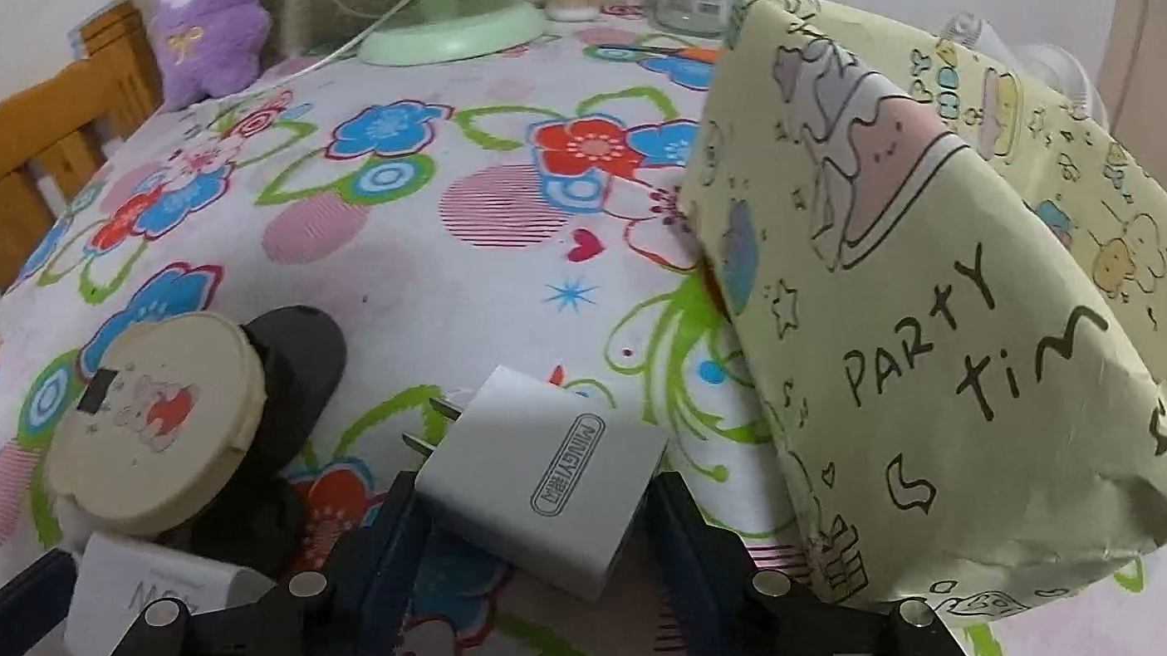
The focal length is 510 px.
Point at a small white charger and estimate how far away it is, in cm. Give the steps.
Position in the image: (535, 474)
Edges: (445, 434), (633, 518)
Span in the image = √((633 − 445)² + (518 − 434)²) = 206 px
Actual span ≈ 4.5 cm
Distance = focal length × actual span / span in the image = 510 × 4.5 / 206 = 11.1 cm
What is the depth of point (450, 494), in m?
0.105
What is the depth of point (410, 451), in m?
0.138
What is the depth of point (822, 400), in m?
0.095
